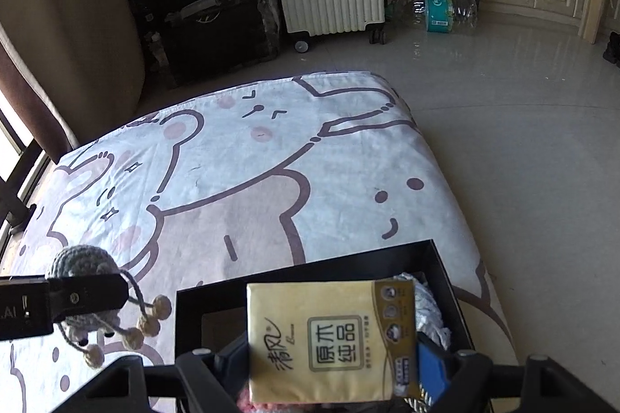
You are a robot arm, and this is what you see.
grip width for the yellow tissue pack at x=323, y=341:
2.4 in
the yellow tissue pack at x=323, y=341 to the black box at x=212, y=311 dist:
6.9 in
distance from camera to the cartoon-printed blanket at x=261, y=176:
15.4 in
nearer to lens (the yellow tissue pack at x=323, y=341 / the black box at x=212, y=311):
the yellow tissue pack
